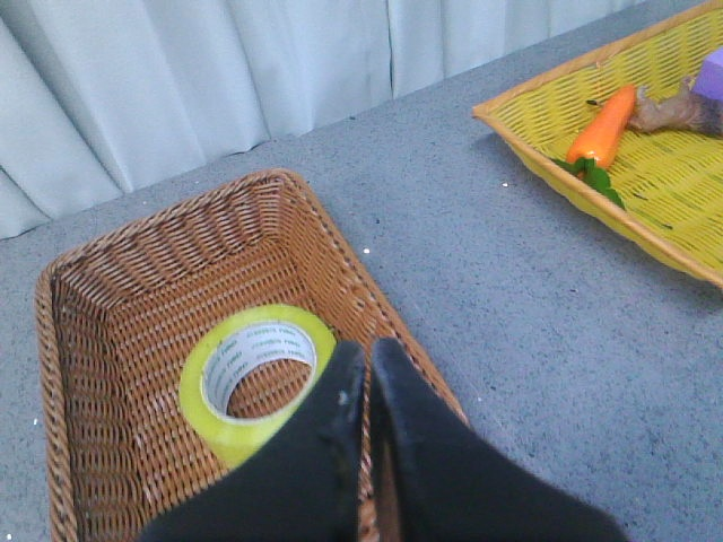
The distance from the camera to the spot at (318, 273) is 48 centimeters.
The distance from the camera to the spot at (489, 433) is 40 centimeters.
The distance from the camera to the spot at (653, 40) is 59 centimeters.
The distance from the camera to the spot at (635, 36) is 59 centimeters.
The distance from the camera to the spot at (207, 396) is 38 centimeters.
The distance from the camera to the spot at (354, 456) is 7 centimeters.
